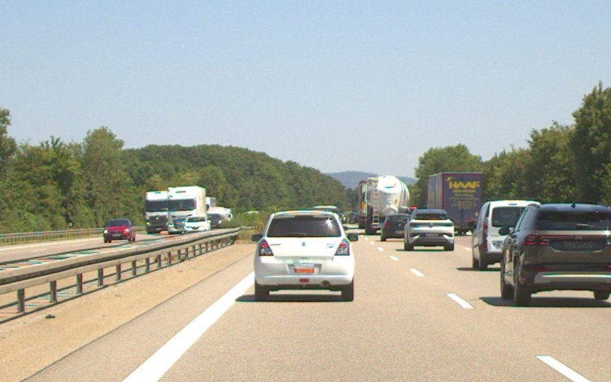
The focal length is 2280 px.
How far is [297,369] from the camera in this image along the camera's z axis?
21.7 metres

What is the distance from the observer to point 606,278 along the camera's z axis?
3485 centimetres

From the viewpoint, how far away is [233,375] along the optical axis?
20.7 metres

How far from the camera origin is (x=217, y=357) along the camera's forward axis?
23606 mm

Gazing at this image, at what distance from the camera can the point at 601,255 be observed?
3493cm

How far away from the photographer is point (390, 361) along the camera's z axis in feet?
74.7

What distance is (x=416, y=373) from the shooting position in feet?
69.8

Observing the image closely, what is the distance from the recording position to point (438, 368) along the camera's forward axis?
21.8 metres
